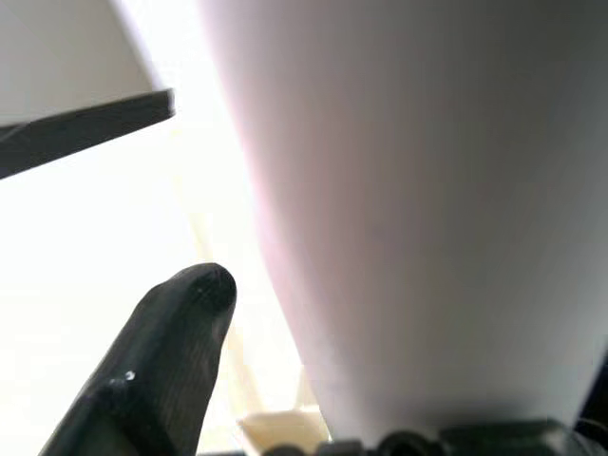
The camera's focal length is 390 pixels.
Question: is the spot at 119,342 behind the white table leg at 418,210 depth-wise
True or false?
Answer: false

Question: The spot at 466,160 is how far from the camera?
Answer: around 8.5 cm

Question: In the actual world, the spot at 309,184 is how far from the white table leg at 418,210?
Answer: around 3.0 cm

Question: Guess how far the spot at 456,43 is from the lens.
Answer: around 4.9 cm

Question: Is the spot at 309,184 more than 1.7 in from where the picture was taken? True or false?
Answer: true

